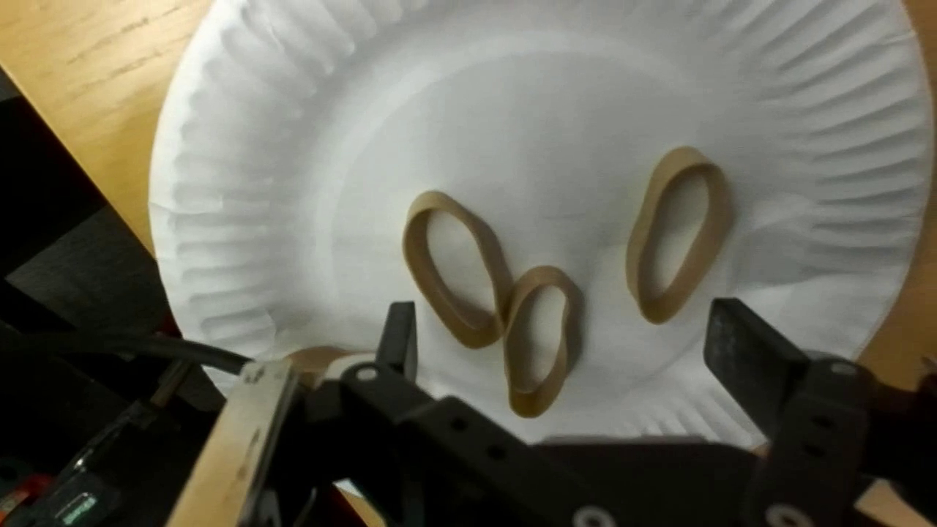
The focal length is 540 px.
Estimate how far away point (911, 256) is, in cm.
16.6
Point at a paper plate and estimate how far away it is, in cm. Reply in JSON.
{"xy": [349, 105], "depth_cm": 14.7}
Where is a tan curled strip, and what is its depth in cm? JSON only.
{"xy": [684, 163], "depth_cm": 15.5}
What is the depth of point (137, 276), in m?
1.027
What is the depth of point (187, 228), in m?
0.158
